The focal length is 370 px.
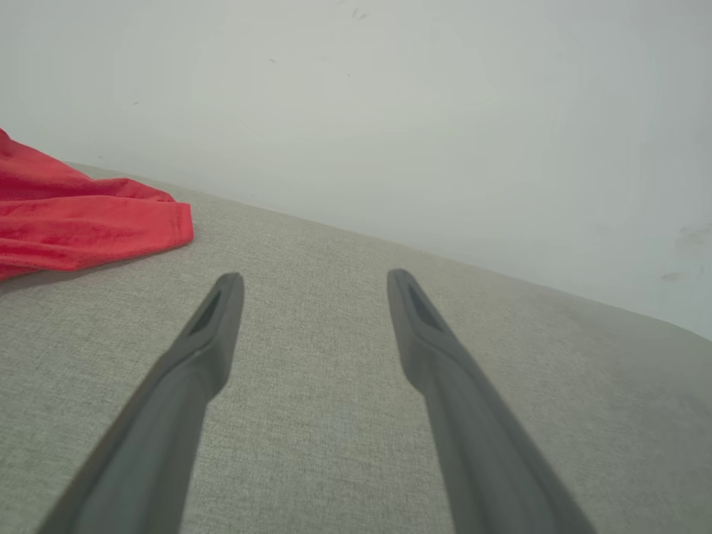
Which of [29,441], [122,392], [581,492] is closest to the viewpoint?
[29,441]

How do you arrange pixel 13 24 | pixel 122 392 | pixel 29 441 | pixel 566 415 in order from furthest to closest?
pixel 13 24 → pixel 566 415 → pixel 122 392 → pixel 29 441

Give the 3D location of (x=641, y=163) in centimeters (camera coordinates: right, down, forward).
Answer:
(49.6, -18.0, 63.9)

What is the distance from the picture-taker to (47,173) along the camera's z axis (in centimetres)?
27.9

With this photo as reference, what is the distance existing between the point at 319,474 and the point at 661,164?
30.03 inches

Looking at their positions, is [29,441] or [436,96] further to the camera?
[436,96]

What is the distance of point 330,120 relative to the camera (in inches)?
23.04

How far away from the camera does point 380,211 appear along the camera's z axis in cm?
67.2

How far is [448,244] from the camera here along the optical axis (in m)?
0.712

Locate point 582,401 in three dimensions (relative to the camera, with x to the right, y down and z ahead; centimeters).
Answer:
(20.0, 11.9, 33.2)

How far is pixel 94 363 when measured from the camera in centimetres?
21.4

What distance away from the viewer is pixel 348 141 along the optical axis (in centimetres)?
60.3

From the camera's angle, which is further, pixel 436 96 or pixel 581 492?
pixel 436 96

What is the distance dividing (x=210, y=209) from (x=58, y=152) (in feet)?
1.372

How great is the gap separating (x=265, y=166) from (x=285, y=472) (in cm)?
52.5

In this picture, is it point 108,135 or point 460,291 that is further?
point 108,135

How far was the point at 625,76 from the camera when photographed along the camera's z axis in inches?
22.22

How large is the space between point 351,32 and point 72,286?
495 mm

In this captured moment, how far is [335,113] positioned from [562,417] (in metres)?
0.504

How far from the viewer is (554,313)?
46.6 centimetres

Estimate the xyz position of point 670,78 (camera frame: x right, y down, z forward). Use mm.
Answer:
(495, -296, 567)

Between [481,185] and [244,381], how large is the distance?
0.555 m

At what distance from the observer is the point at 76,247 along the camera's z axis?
0.262m
